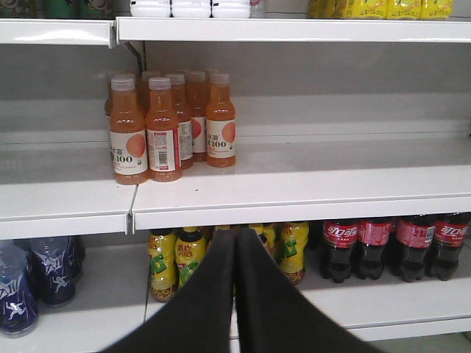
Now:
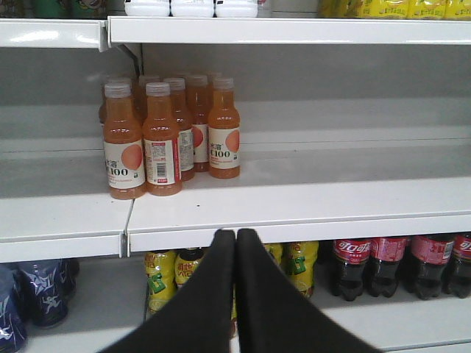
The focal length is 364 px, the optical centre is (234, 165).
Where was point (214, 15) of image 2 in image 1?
[211, 16]
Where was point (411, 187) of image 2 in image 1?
[394, 175]
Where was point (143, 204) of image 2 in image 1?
[146, 189]
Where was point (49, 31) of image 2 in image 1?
[65, 30]
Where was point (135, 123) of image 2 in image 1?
[139, 114]
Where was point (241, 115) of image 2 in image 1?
[236, 108]
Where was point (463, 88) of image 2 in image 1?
[446, 84]
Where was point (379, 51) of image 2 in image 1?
[366, 49]
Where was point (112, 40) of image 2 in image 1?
[120, 38]
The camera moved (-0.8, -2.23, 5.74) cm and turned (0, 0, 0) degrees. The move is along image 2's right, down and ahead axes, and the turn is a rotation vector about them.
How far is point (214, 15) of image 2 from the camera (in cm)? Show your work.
In image 1: (211, 16)
Lens distortion: small
Without the rotation = (211, 16) rotated by (0, 0, 0) degrees = (211, 16)
Shift in x = 211 - 214 = -3 px, too small to triangulate
Estimated depth ≈ 54.7 cm
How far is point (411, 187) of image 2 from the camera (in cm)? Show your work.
In image 1: (394, 175)
Lens distortion: small
Without the rotation = (394, 175) rotated by (0, 0, 0) degrees = (394, 175)
Shift in x = 394 - 411 = -17 px
Pixels from centre = 394 - 234 = 160 px
Depth = (focal length × move right - pixels from centre × move ahead) / shift = (364 × (-0.8) - 160 × 5.74) / (-17) = (-291.2 - 918.4) / (-17) = -1209.6 / (-17) = 71.2 cm
